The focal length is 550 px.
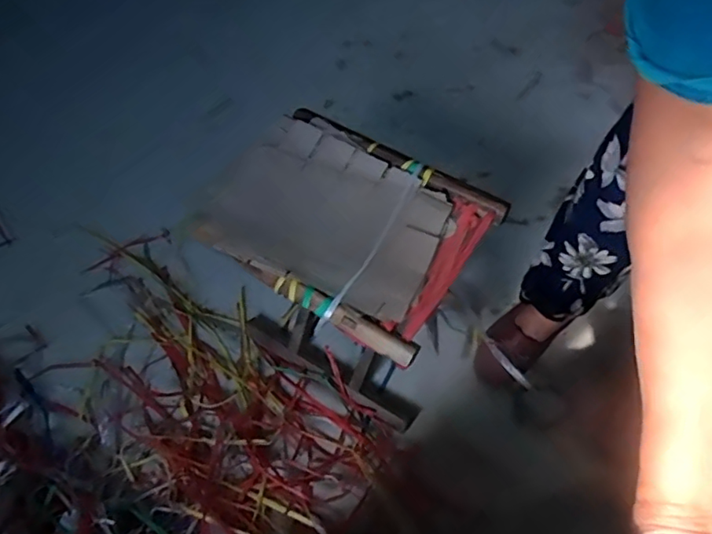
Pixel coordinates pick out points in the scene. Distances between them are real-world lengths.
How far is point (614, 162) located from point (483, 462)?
507mm

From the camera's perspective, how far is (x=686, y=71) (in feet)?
0.767

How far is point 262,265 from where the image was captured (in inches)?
24.70

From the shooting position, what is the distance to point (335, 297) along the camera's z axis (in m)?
0.606

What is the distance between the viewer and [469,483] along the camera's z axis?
2.745ft

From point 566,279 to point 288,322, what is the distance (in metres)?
0.445

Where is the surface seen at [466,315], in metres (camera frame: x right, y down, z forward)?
(0.185, 0.081, 0.923)

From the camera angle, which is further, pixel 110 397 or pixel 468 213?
pixel 110 397

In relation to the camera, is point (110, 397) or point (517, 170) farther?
point (517, 170)

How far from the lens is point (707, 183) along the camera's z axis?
272 mm

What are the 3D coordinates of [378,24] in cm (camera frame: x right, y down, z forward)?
(5.1, -55.4, 125.8)

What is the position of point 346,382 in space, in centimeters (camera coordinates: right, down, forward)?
(-1.5, 17.8, 84.3)

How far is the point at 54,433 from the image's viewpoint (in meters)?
0.854

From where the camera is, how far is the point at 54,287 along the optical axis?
997 millimetres

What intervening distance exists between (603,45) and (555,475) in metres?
0.883

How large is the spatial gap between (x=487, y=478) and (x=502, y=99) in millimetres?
764

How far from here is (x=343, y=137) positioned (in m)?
0.711

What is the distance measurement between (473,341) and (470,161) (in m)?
0.392

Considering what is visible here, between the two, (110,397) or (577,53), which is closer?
(110,397)

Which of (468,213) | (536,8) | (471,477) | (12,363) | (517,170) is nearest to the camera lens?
(468,213)

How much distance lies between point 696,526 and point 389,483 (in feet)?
1.743

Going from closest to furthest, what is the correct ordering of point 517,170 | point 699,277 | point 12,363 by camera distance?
point 699,277 < point 12,363 < point 517,170

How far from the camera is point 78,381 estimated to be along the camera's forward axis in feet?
2.954
